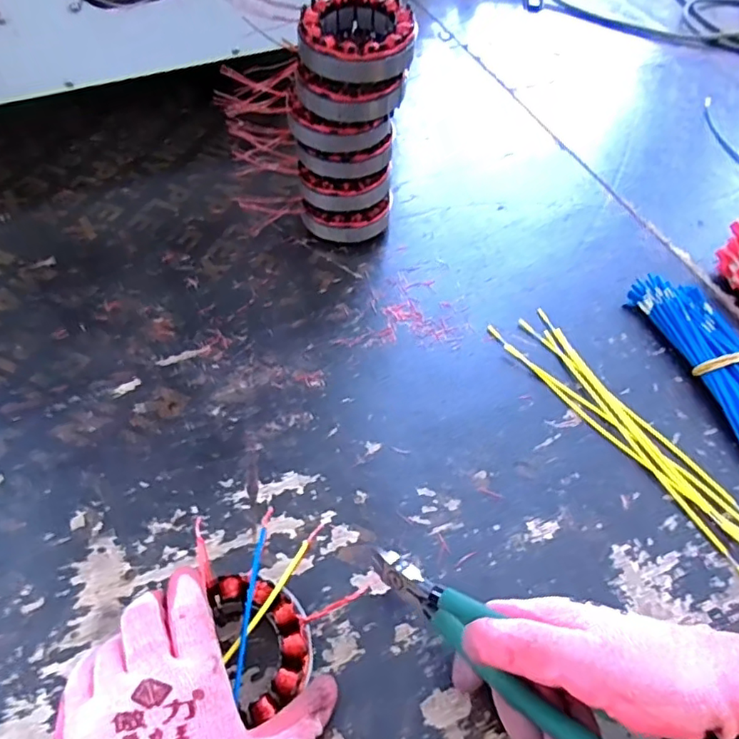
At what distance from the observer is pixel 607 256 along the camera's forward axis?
553 mm

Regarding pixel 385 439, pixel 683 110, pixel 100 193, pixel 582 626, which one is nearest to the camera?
pixel 582 626

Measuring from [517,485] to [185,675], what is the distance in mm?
250

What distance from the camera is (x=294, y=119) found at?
1.536ft

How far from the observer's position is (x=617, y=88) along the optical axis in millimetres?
726

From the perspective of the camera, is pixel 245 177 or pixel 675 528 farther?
pixel 245 177

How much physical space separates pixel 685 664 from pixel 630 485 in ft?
0.59

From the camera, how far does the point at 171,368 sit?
0.46m

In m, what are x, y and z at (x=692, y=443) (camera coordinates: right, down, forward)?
(0.243, 0.056, 0.434)

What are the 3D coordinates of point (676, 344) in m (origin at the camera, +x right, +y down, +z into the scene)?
(0.255, -0.020, 0.480)

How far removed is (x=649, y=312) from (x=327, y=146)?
31.0 centimetres

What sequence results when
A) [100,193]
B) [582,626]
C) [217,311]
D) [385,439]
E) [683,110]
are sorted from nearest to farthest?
[582,626] → [385,439] → [217,311] → [100,193] → [683,110]

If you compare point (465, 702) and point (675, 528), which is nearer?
point (465, 702)

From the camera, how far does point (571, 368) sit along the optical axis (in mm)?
468

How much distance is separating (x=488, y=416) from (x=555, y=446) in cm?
5.3

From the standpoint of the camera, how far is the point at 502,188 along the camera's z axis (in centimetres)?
60.3

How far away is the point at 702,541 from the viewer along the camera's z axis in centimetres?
38.8

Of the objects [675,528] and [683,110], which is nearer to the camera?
[675,528]

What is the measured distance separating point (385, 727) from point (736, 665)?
0.18m

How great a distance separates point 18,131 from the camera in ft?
2.08

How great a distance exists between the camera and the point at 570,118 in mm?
679

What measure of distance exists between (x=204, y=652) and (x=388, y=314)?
311mm

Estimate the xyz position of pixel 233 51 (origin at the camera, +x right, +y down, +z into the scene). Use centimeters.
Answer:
(-15.1, -35.2, 62.9)
